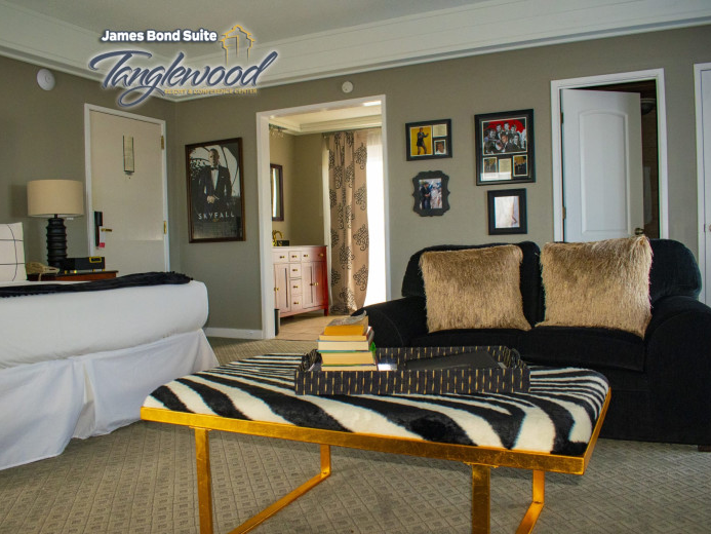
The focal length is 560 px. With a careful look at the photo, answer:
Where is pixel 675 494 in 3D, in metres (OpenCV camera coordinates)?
(1.07, 0.76, 1.88)

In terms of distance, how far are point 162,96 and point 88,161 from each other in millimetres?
1099

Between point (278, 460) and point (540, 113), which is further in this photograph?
point (540, 113)

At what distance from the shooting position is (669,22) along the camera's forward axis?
4073 millimetres

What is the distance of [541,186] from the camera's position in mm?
4502

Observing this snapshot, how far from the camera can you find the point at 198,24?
476cm

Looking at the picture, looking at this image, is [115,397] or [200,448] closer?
[200,448]

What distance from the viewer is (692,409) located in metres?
2.21

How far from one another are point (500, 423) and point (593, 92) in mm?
3929

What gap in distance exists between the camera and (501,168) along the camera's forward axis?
182 inches

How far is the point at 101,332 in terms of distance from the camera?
2.57 m

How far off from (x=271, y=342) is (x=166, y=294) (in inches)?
94.6

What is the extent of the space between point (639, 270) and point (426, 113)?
2.70 metres

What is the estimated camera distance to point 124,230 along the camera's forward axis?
17.5 feet

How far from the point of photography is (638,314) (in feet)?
8.34

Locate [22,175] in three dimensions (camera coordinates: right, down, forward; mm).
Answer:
(-2668, -735, 4475)

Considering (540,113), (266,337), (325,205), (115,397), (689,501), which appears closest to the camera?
(689,501)

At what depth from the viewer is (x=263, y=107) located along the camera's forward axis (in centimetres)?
551

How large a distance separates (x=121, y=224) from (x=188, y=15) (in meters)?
1.99

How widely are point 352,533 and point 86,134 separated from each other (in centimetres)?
457

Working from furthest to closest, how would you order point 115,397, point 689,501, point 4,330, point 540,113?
point 540,113
point 115,397
point 4,330
point 689,501

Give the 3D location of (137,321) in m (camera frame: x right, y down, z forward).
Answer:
(-1.08, 0.27, 2.77)

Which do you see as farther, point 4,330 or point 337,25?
point 337,25
